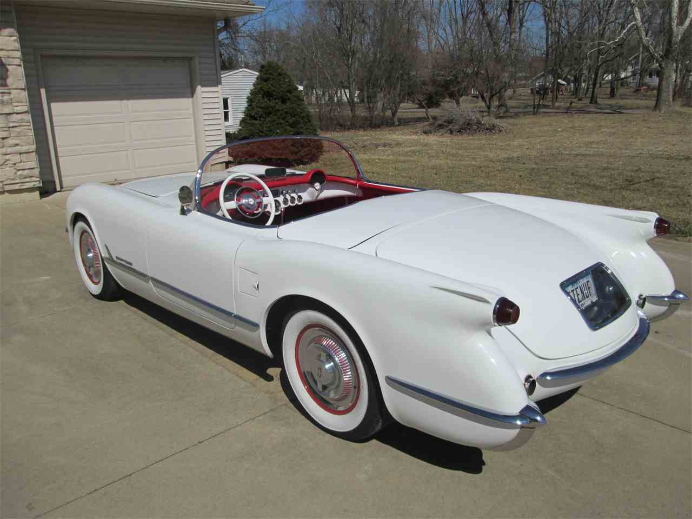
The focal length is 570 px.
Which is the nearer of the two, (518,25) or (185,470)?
(185,470)

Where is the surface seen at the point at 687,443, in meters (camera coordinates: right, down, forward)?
(1.62, 0.87, 2.72)

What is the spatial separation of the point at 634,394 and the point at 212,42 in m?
10.0

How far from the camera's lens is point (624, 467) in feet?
8.32

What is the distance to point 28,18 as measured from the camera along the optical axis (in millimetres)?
8750

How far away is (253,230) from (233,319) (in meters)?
0.49

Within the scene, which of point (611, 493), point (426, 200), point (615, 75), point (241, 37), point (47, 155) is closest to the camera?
point (611, 493)

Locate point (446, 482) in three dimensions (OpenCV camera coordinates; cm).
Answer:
(43, 95, 245)

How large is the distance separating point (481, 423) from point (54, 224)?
662 cm

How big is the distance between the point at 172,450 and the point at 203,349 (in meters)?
1.12

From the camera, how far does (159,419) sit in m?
2.90

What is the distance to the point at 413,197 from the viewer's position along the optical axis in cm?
349

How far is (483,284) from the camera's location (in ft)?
8.17

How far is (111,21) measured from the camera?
9.56m

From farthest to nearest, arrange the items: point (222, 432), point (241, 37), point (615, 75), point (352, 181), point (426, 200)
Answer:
point (615, 75) → point (241, 37) → point (352, 181) → point (426, 200) → point (222, 432)

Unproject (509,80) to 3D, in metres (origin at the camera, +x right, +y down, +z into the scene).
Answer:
(7.33, -8.04, 25.77)

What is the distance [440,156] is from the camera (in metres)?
13.6

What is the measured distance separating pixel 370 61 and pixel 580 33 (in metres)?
20.5

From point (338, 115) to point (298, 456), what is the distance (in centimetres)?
2166

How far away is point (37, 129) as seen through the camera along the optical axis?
912 cm

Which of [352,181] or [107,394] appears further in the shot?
[352,181]

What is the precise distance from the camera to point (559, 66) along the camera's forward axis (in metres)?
35.9

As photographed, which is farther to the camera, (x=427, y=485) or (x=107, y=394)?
(x=107, y=394)
